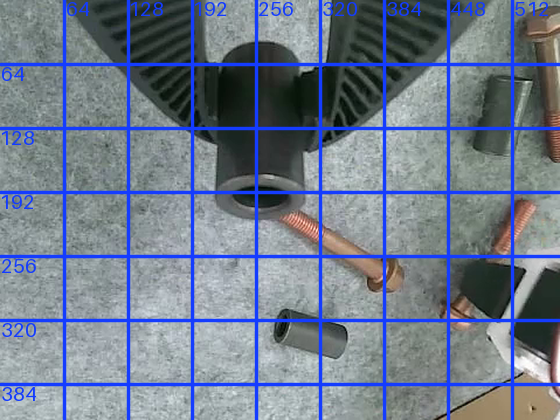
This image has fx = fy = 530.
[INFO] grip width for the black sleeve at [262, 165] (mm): 20
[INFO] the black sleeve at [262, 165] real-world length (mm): 42
